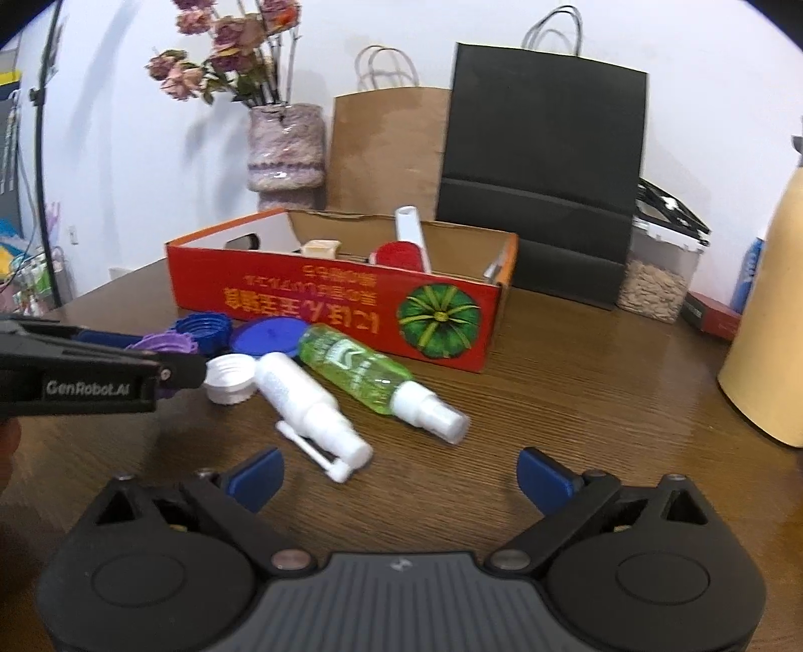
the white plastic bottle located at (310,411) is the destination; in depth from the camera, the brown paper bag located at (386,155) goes closer
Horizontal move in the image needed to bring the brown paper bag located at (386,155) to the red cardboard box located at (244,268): left.
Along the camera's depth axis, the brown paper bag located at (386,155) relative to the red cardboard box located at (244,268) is farther.
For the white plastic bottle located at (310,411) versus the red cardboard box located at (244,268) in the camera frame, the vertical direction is down.
